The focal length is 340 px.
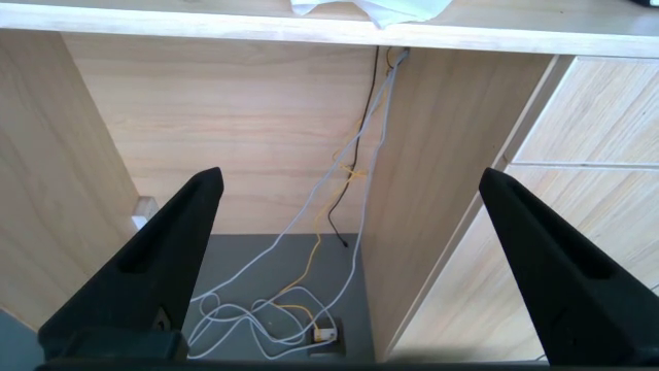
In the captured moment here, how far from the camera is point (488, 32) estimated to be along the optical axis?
0.270 m

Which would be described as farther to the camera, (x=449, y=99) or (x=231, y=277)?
(x=231, y=277)

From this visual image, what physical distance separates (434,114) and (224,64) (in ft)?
1.630

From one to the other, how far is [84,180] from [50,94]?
20.6 cm

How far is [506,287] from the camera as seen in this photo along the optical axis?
0.622m

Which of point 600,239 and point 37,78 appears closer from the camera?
point 600,239

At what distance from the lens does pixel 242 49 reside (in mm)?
777

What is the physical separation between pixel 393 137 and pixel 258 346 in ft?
2.381

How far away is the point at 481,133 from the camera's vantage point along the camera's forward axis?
44.4cm

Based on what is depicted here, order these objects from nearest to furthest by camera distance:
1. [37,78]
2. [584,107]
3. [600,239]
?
[584,107] < [600,239] < [37,78]

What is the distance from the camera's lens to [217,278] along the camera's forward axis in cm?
115.1

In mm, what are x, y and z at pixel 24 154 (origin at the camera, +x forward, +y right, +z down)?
(646, -582, -78)

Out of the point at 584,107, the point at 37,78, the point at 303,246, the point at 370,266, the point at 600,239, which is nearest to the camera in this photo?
the point at 584,107

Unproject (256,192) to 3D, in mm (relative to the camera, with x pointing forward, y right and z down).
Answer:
(1108, -242, -7)

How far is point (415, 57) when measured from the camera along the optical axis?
68.7 cm

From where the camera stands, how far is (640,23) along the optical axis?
32.0 cm

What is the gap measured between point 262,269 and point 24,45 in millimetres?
831

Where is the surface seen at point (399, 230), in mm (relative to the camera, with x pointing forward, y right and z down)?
(794, 153, 82)

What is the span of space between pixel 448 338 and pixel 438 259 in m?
0.335

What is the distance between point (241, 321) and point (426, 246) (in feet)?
2.311

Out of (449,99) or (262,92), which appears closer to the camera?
(449,99)

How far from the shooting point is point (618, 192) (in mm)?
435

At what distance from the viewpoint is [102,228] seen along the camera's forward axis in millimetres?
884
